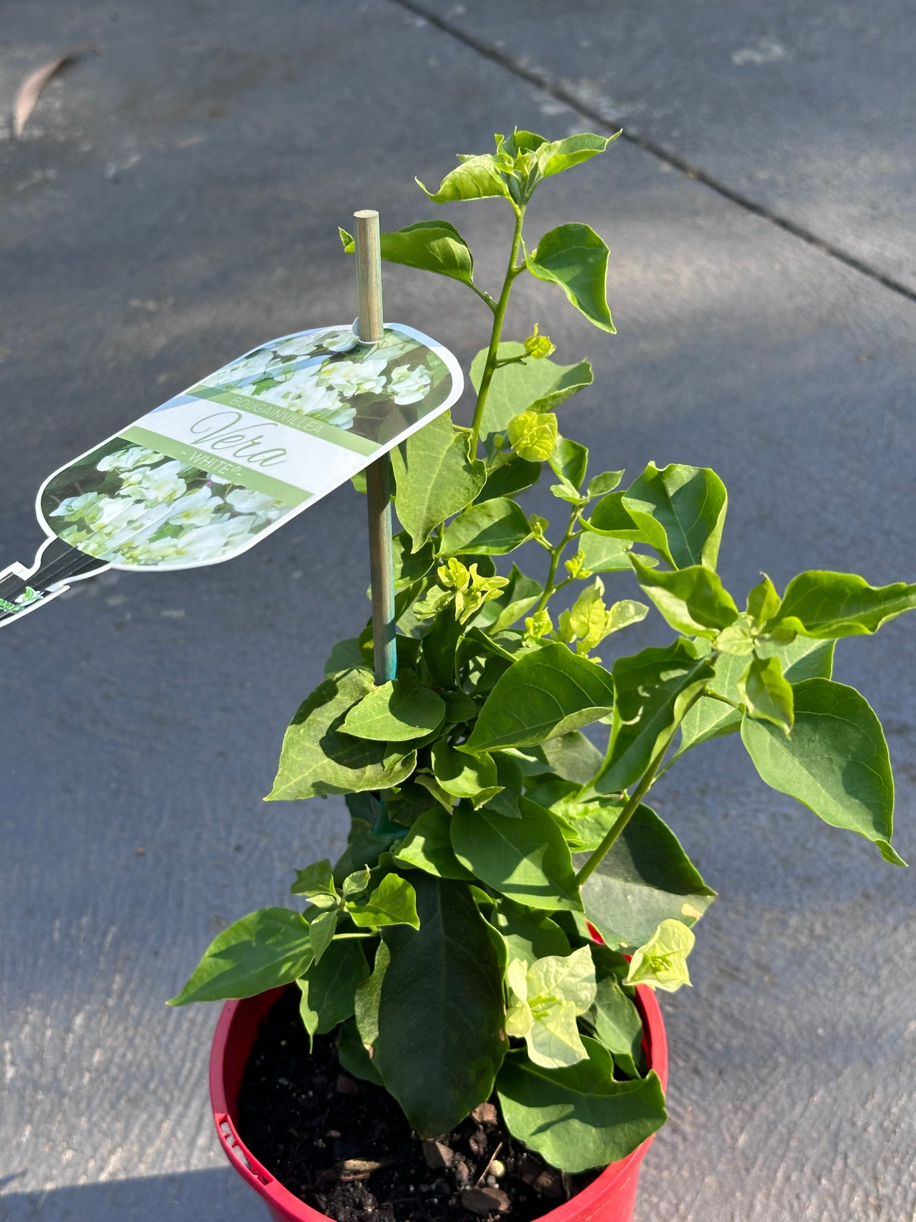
Would you mind estimating how wide the bamboo stake is? Report lengths in cm. Roughly 0.8 cm
Find the depth of the green leaf at <440, 1009>. Report lengths in cm. Roughly 69.5 cm
How about the green leaf at <440, 1009>, does it exceed 9.8 cm across? True or false? False
The white bract at <551, 1006>, length end to end? Report lengths in cm. Roughly 4.2 cm
Does the white bract at <551, 1006> surpass 1 cm in width? True or false? True
What width must the gripper clear to close on the plant stem at <497, 333>? Report lengths in cm. Roughly 0.4 cm
Guess the length of the green leaf at <440, 1009>. Report lengths in cm. Roughly 9.8 cm
how far away is the plant stem at <497, 333> from the camera in this shot
Report lengths in cm. Roughly 66.5 cm
